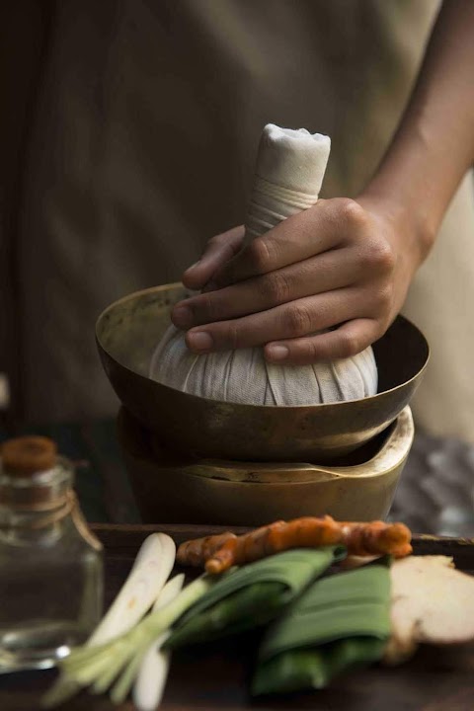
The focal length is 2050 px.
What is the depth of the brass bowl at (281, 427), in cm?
94.3
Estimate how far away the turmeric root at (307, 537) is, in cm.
89.7
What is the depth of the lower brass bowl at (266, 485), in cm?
94.9
